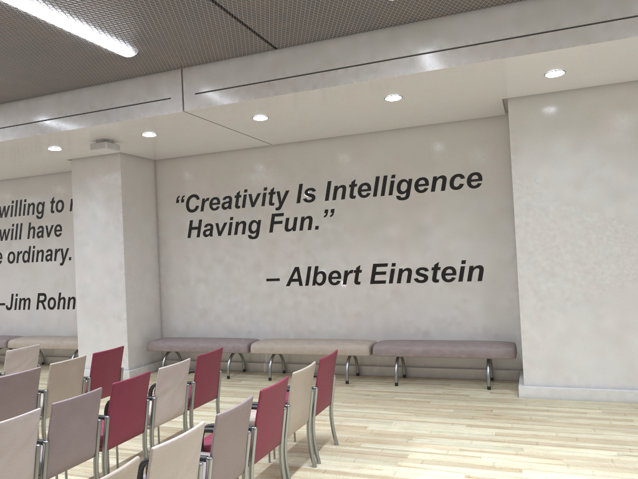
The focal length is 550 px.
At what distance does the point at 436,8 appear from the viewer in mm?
5123

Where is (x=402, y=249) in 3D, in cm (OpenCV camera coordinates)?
(119, 13, 785)

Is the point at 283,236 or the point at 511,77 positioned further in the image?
the point at 283,236

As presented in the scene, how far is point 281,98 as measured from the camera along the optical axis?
239 inches

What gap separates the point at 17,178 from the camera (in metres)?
10.6

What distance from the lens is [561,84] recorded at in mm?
6033

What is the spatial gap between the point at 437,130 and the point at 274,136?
2.30 m

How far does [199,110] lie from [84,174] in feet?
11.4

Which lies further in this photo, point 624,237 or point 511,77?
point 624,237

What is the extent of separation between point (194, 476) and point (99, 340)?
6.36 meters

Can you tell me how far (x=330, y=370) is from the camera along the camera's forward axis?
4.95m

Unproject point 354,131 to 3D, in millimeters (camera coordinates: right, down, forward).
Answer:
(510, -1546, 7864)

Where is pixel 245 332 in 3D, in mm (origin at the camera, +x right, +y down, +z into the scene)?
(-1171, 1469, 8762)

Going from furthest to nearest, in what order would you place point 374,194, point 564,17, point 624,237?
point 374,194 > point 624,237 > point 564,17

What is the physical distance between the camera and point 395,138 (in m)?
7.90

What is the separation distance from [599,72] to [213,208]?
19.0ft

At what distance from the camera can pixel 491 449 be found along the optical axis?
4831 mm

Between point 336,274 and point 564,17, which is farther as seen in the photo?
point 336,274

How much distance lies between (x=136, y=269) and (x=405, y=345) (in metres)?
4.43

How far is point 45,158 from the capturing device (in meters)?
8.77

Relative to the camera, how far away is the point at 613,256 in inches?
242

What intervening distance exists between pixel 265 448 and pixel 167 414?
4.40 feet

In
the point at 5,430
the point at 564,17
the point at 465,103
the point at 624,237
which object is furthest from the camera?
the point at 465,103
